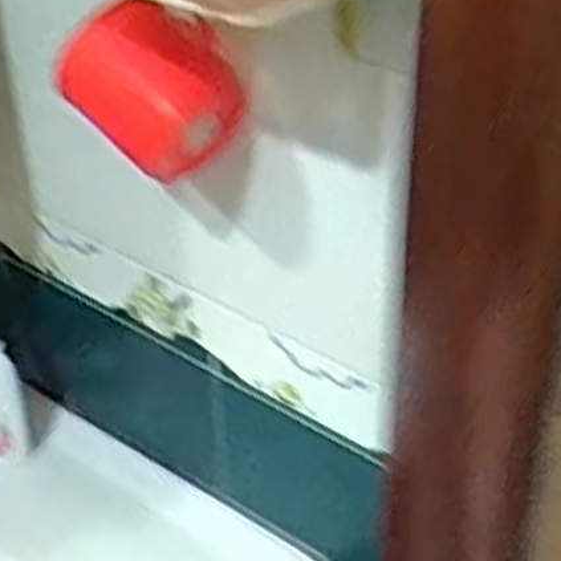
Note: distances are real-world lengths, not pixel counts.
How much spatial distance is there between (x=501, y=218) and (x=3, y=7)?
2.035ft

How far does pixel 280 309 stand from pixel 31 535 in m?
0.388

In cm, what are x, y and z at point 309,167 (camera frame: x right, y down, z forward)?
(2.1, -7.9, 72.9)

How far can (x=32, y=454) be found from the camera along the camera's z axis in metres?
1.080

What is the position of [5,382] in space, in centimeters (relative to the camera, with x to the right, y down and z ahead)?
(-27.6, 10.5, 104.8)

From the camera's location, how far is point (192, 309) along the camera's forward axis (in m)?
0.915

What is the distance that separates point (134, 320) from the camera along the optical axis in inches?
38.90

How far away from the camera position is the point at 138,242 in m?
0.925

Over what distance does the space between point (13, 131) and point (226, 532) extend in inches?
16.66

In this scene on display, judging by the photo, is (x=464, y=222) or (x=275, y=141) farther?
(x=275, y=141)

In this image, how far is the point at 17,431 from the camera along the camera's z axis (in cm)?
106.6

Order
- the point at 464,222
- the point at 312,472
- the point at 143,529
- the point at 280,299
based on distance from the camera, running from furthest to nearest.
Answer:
1. the point at 143,529
2. the point at 312,472
3. the point at 280,299
4. the point at 464,222

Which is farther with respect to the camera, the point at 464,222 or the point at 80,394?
the point at 80,394

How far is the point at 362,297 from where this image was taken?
2.469 ft

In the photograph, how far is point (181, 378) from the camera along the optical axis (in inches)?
38.73

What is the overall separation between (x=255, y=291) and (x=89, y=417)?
38.9 centimetres

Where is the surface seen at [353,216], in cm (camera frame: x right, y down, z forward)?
(5.2, -4.4, 71.5)

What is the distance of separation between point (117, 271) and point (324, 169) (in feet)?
1.059

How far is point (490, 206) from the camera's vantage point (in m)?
0.423

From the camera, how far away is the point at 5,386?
1.048 m

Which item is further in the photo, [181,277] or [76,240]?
[76,240]

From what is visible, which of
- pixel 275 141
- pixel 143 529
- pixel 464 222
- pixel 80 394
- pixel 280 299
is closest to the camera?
pixel 464 222

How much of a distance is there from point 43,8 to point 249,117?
23.7cm
